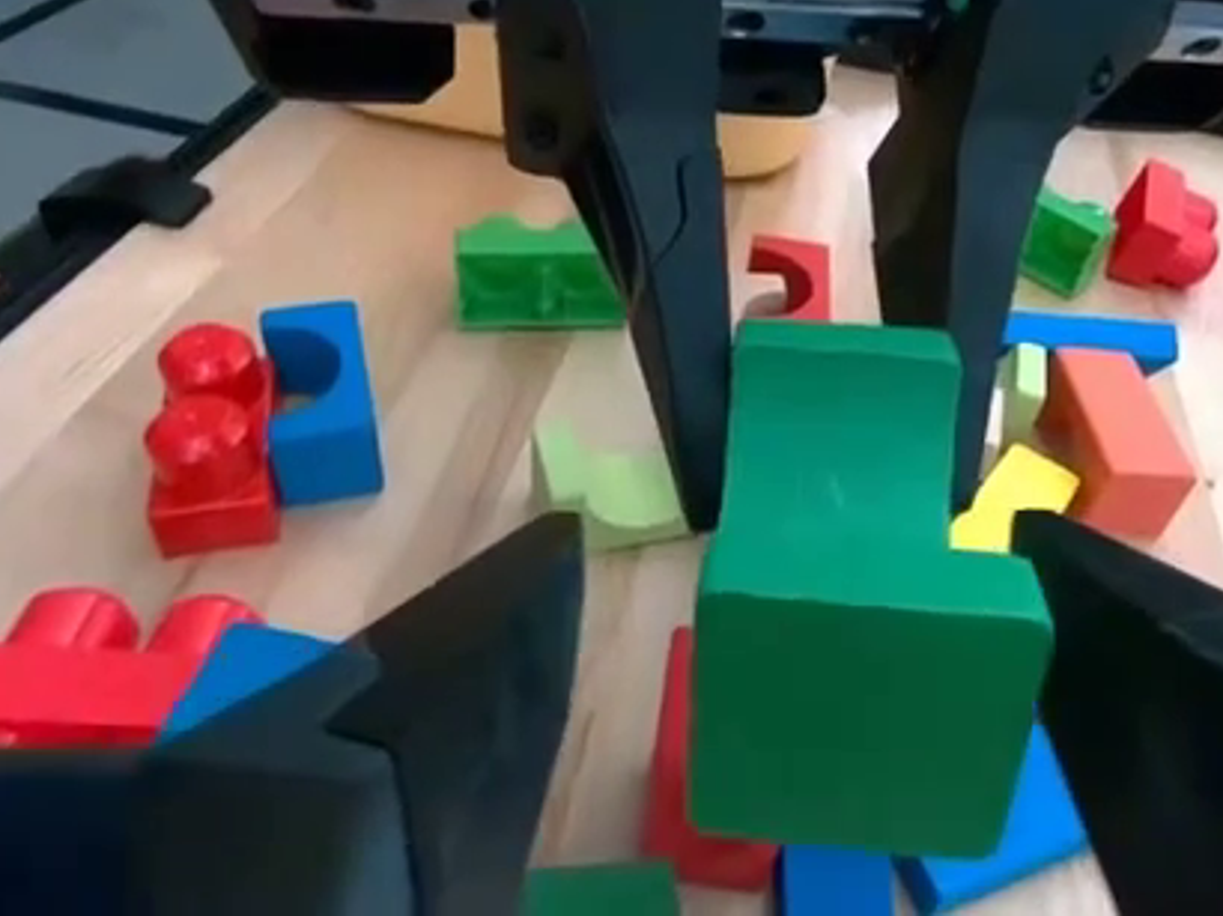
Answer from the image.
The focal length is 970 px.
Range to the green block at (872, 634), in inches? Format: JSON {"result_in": 3.2}
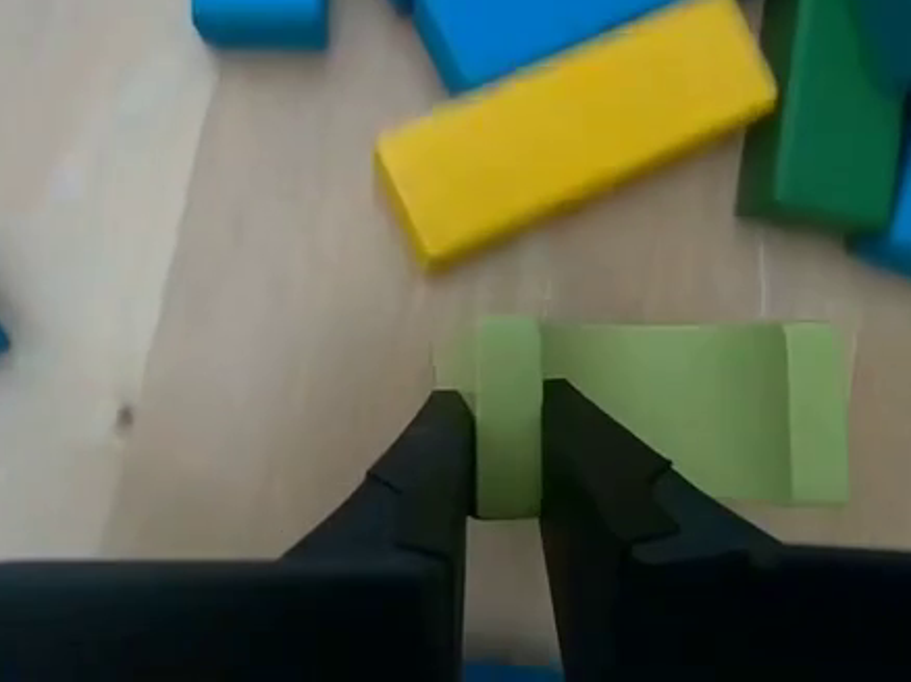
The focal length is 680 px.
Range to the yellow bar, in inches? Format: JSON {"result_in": 4.8}
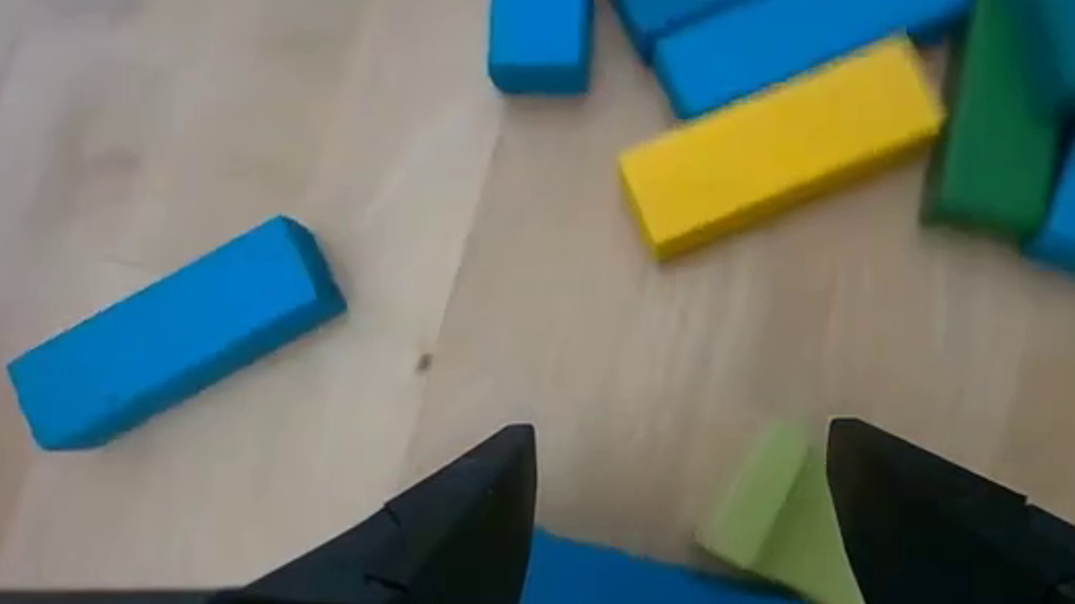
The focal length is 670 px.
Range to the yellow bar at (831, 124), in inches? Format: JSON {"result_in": 6.1}
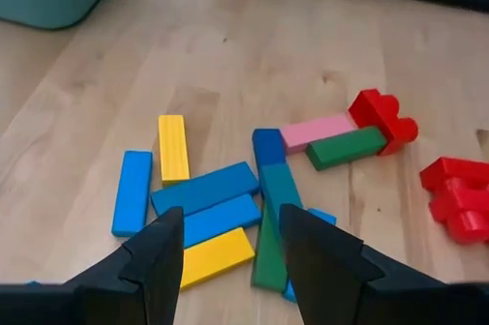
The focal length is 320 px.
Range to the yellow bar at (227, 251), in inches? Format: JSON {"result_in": 9.3}
